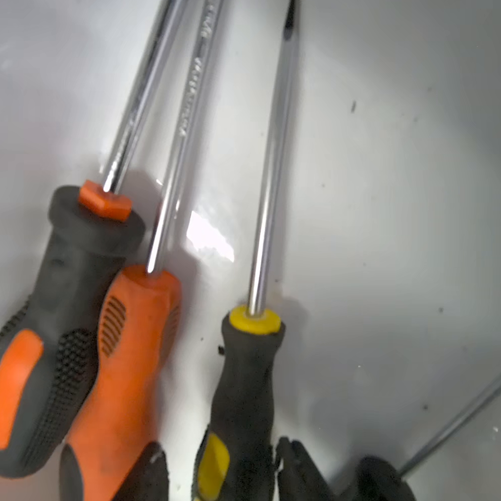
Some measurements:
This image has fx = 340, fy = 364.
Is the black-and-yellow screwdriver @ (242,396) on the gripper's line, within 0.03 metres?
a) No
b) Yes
b
